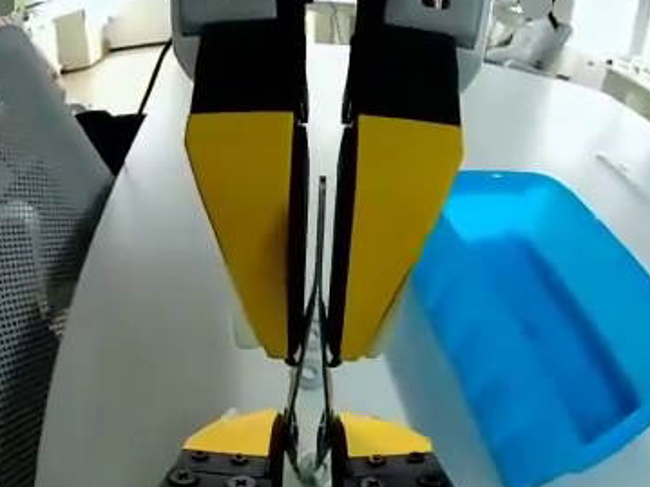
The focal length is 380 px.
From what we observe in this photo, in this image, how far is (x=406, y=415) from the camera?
0.495 ft

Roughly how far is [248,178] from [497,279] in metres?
0.20

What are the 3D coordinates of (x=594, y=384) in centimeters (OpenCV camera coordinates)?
(14.6, 7.6, 15.9)

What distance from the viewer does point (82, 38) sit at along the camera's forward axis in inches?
113.61

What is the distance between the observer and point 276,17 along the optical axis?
0.07 meters

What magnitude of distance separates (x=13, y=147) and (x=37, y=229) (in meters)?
0.06

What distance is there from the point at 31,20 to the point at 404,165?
421.6 centimetres

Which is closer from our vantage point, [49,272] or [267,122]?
[267,122]

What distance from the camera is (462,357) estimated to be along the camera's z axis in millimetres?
160

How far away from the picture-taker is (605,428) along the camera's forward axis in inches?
5.39

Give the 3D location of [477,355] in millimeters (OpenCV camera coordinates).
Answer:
(65, 47, 148)

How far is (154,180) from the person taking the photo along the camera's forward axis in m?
0.27

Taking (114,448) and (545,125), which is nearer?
(114,448)

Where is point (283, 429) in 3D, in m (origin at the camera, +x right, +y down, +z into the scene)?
(-0.011, 0.051, 0.095)

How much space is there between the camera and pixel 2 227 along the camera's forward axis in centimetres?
16.6

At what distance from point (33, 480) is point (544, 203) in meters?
0.34

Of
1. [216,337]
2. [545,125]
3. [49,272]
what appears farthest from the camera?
[545,125]

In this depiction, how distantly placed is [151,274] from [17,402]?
10.9cm

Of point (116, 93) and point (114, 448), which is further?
point (116, 93)

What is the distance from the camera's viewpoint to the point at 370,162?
2.61 inches

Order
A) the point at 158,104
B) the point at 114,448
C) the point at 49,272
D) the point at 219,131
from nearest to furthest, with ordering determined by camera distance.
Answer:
1. the point at 219,131
2. the point at 114,448
3. the point at 49,272
4. the point at 158,104

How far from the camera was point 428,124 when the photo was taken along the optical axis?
66 millimetres

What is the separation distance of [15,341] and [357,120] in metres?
0.21
